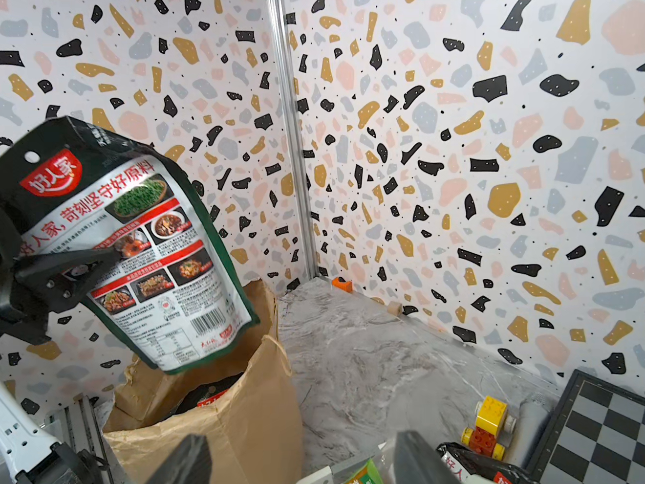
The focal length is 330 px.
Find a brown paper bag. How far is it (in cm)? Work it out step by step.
Location: (252, 427)
Edges: (113, 450), (298, 412)
Size in pixels = sqrt((298 - 113)**2 + (450 - 412)**2) = 189 px
Physical size ~ 23.3 cm
Depth = focal length * physical size / size in pixels = 330 * 23.3 / 189 = 40.7 cm
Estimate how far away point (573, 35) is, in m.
0.469
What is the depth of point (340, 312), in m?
0.930
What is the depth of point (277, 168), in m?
0.973
